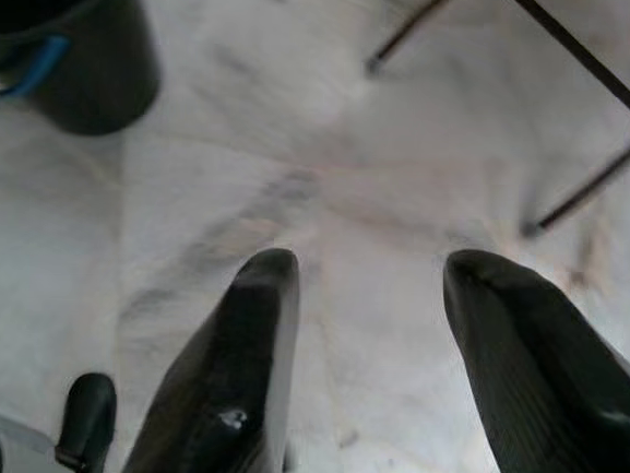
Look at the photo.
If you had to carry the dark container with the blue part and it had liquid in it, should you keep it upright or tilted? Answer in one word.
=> Upright
camera to the bin @ 58,51 distance pls
=> About 0.503 meters
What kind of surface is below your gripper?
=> It is a pale, marble-like floor with grey streaks.
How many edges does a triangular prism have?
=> A triangular prism has nine edges.
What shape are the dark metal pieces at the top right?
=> Long, thin and straight
Find the depth of point 601,235.
=> About 0.804 meters
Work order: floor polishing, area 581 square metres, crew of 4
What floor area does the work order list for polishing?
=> The work order lists an area of 581 square metres.
Quick one: point 460,185 or point 415,406, which is farther out from the camera?
=> Point 460,185
